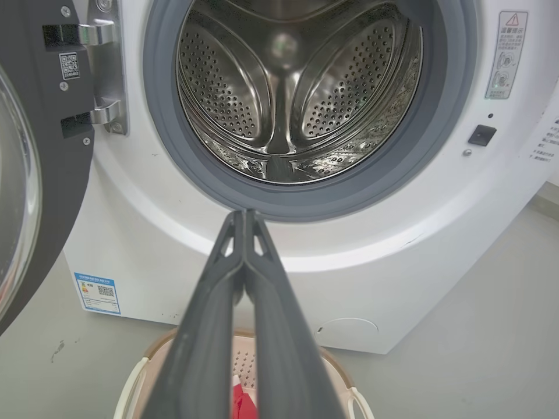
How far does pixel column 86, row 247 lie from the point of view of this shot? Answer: around 41.7 centimetres
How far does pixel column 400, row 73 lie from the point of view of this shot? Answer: around 66.4 centimetres
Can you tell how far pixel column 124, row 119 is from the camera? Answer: around 31.4 centimetres
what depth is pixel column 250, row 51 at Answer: around 62.0 centimetres
